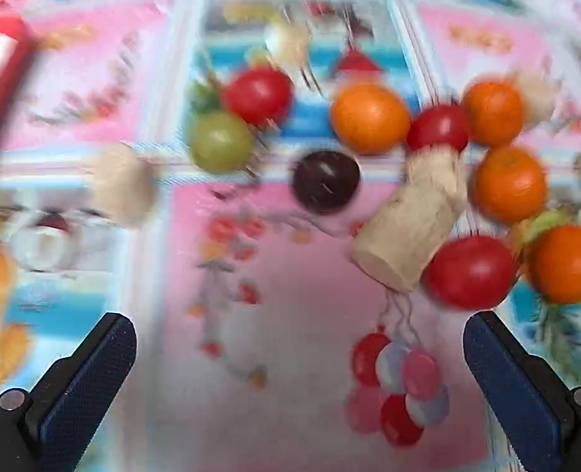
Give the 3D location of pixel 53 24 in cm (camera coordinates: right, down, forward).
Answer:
(-17.3, -14.7, 21.1)

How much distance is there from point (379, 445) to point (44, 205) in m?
0.17

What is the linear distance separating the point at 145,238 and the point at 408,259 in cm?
10.3

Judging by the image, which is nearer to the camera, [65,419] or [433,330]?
[65,419]

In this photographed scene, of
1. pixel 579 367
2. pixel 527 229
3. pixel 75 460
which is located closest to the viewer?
pixel 75 460

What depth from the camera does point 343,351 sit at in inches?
5.43

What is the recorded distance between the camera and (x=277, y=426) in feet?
0.41

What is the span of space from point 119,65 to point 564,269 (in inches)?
9.73

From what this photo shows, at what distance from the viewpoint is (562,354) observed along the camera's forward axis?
137 mm

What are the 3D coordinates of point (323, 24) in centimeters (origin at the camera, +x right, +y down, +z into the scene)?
(2.0, -13.0, 21.3)

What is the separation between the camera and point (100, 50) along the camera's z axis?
0.20m

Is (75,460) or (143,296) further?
(143,296)

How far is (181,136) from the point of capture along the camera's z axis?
0.570 feet

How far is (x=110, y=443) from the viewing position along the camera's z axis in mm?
117

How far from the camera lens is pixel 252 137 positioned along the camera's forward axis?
0.508ft

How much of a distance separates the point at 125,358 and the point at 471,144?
181mm

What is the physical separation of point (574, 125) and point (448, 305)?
0.553 feet

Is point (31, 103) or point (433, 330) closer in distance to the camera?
point (433, 330)

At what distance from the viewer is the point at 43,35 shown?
20.6cm

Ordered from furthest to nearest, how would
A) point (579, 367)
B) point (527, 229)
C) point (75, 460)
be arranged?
point (527, 229) > point (579, 367) > point (75, 460)

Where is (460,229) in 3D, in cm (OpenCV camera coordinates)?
(7.5, -0.2, 16.1)

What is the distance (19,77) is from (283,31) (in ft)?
0.57

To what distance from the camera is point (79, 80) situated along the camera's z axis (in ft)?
0.62
